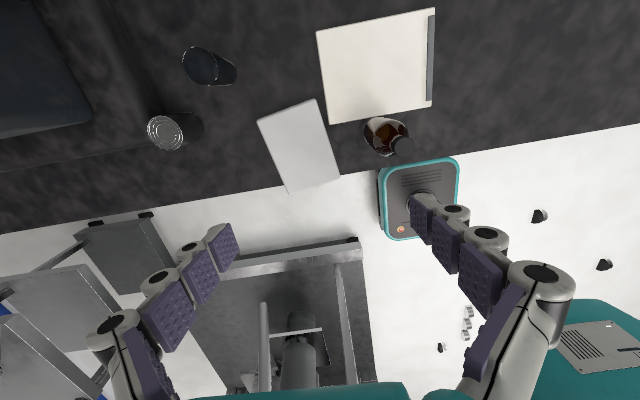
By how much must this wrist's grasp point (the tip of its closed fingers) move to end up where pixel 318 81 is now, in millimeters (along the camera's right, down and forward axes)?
(-3, -300, 391)

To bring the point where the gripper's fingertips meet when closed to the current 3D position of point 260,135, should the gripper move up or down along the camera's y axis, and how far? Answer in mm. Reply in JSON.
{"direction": "up", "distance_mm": 185}

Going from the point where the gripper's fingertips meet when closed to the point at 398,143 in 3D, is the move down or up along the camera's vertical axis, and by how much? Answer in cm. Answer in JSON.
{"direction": "up", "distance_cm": 12.1}

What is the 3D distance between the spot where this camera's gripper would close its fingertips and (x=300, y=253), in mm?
1585

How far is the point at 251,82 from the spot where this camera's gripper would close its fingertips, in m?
0.515

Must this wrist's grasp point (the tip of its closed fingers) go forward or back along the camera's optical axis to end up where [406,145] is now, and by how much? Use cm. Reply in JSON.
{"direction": "forward", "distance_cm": 27.1}

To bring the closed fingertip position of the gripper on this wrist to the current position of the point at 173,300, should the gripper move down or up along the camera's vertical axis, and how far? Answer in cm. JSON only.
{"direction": "down", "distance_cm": 2.6}

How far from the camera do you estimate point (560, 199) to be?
1.723 m

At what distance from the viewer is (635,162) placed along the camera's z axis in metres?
1.609

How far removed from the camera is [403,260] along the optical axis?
1.942 m

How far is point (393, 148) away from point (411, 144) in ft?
0.106

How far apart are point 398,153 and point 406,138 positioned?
1.17 inches

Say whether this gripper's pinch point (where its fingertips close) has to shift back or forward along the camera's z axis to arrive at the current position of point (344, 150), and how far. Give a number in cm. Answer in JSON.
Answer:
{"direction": "forward", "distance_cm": 46.3}

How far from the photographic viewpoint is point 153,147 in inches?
23.49

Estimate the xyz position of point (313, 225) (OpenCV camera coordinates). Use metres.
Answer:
(-0.051, 0.201, 1.772)

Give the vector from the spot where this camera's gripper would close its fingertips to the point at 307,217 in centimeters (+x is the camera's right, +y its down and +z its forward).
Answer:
(-9.6, 11.9, 159.1)

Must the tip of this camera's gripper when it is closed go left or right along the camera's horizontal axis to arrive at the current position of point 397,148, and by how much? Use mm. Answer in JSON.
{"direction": "right", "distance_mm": 145}

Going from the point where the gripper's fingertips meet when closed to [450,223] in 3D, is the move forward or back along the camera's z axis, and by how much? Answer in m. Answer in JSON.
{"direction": "back", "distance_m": 0.046}

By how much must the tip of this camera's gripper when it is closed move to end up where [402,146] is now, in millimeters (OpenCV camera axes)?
(154, -116, 271)

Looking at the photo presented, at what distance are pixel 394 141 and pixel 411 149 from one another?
0.114 ft
